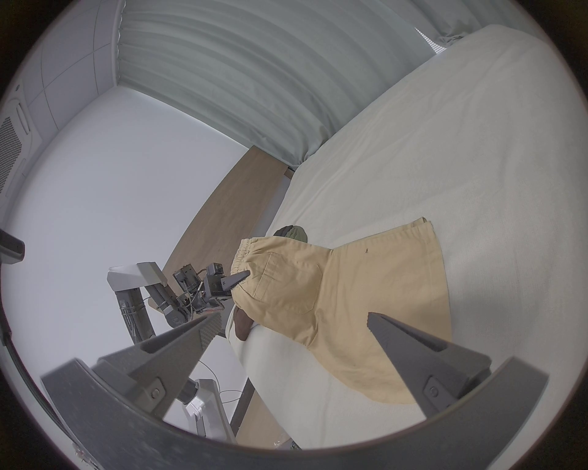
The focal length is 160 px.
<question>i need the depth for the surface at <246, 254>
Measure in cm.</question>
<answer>34.6 centimeters from the camera.</answer>
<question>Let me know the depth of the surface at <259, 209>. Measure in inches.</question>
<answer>It's roughly 46.9 inches from the lens.</answer>
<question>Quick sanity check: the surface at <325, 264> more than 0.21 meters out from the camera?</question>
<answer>Yes.</answer>
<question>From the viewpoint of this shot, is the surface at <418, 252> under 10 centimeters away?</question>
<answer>No.</answer>
